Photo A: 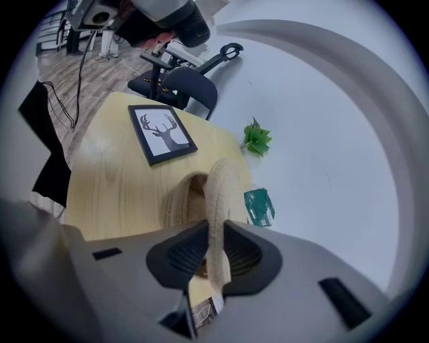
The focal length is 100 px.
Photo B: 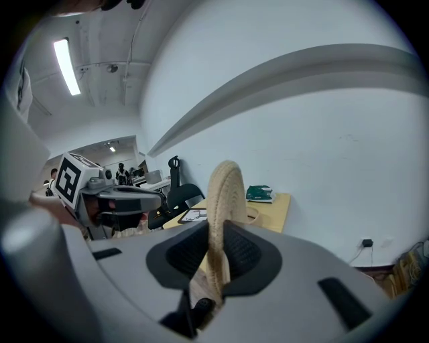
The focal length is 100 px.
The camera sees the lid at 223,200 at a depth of 108mm.
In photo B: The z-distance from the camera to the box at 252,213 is 421mm.
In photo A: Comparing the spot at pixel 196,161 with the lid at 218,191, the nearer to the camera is the lid at 218,191.
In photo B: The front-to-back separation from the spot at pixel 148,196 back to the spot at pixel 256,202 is 461mm.
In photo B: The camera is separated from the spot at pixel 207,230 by 99mm.
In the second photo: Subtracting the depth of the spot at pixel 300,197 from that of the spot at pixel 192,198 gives 994mm.
